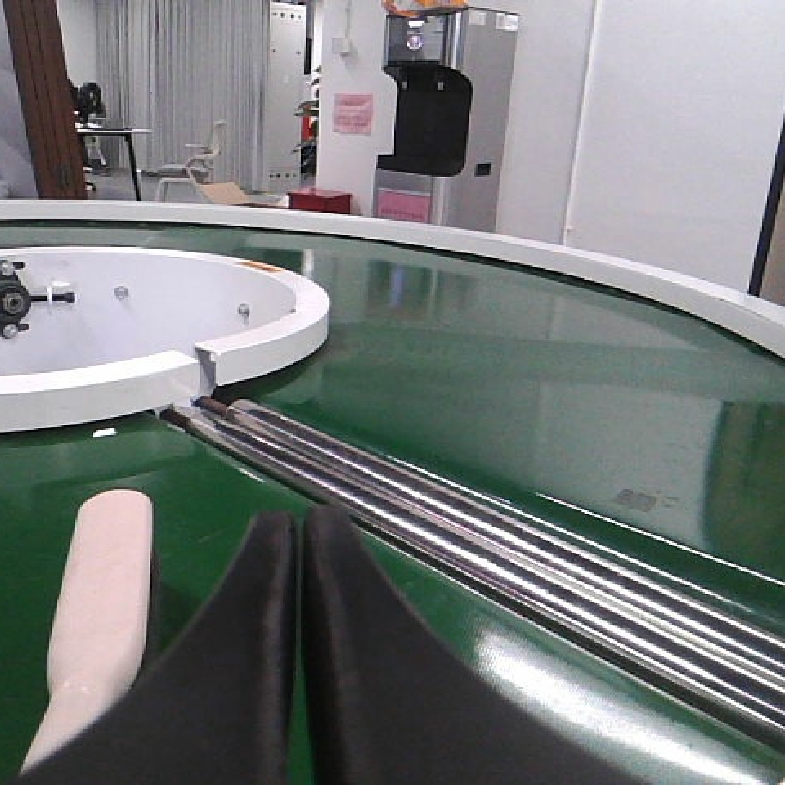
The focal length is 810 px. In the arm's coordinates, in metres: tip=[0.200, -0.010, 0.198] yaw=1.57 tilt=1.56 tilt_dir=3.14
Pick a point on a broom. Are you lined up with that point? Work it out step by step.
Broom: at (105, 607)
Going straight down, the gripper lands: below the image
Offset right in the image ≈ -0.065 m
Offset up in the image ≈ 0.169 m
Image right, in the arm's axes = (cos(yaw), sin(yaw)) = (cos(1.57), sin(1.57)) = (0.001, 1.000)
Image up, in the arm's axes = (-sin(yaw), cos(yaw)) = (-1.000, 0.001)
Move = offset right × image right + offset up × image up = -0.065 × (0.001, 1.000) + 0.169 × (-1.000, 0.001) = (-0.169, -0.065) m
Target = tip + move = (0.200, -0.010) + (-0.169, -0.065) = (0.031, -0.075) m
Length of the move = √((-0.169)² + (-0.065)²) = 0.181 m
Lined up (within 0.02 m)? 0.181 ≥ 0.02, so no
